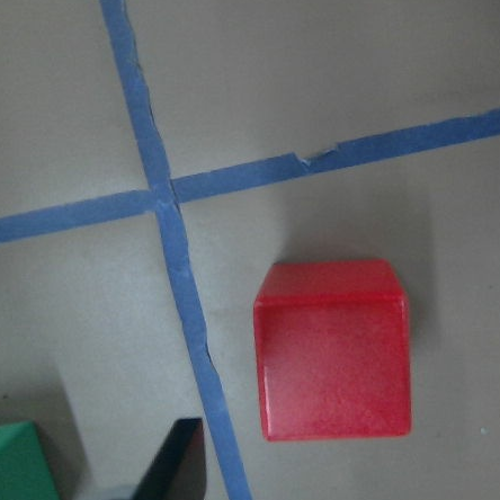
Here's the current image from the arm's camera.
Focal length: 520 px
Which side of the red block at column 330, row 319 is the green block at column 5, row 473 not on, left or right?
(A) right (B) left
Answer: (A)
To push the green block at column 5, row 473 closer to the red block at column 330, row 319, which way in the camera image should the gripper shove it, right or left?
(A) right (B) left
Answer: (A)
If you pan a magnifier upward starting at the photo's bottom edge, which of the red block at column 330, row 319 or the green block at column 5, row 473 does it pass over first?
(A) the green block (B) the red block
Answer: (A)
